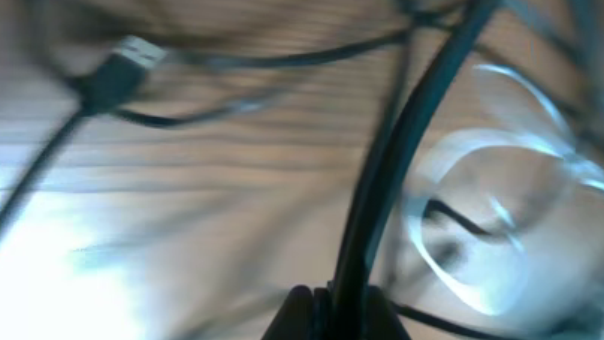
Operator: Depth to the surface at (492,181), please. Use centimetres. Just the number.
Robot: 36.0
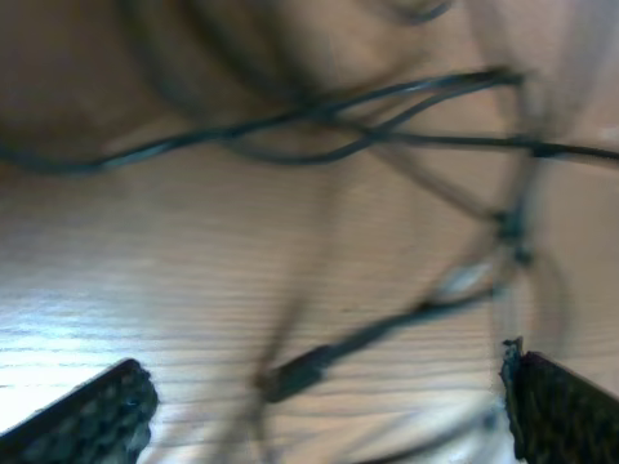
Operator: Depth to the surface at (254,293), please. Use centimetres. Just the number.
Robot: 18.8
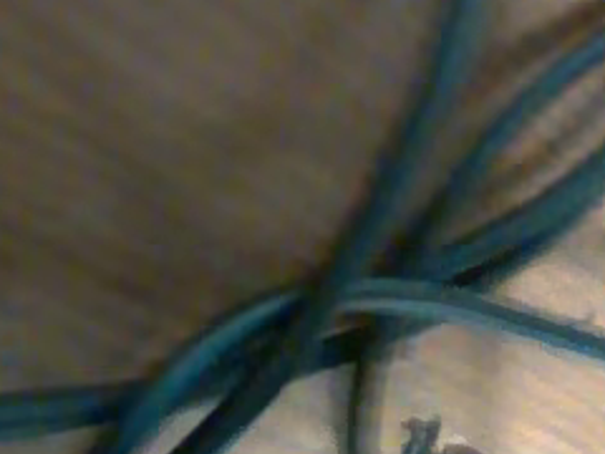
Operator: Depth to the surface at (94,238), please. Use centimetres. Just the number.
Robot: 9.7
